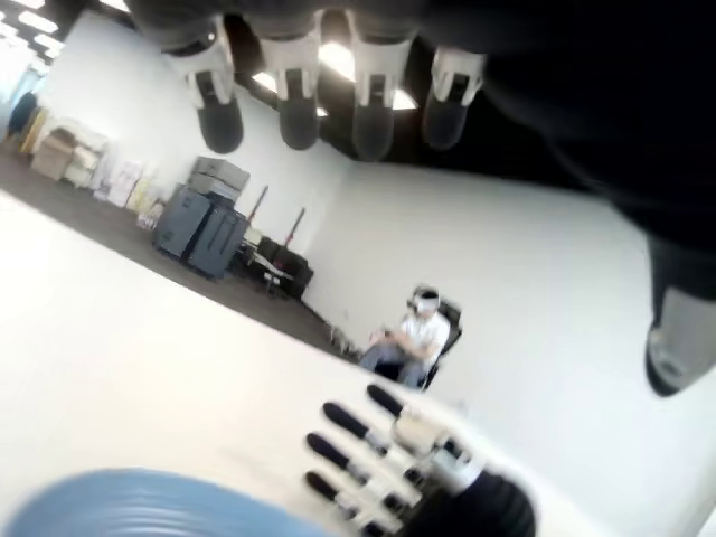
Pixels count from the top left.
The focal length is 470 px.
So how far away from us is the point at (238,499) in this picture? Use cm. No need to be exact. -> 18
